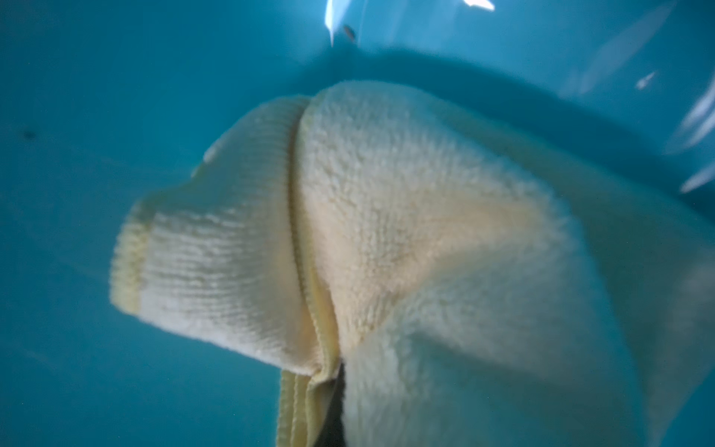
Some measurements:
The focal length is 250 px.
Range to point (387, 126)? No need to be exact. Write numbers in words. six centimetres
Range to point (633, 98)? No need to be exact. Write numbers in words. seven centimetres
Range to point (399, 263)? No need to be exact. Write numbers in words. seven centimetres
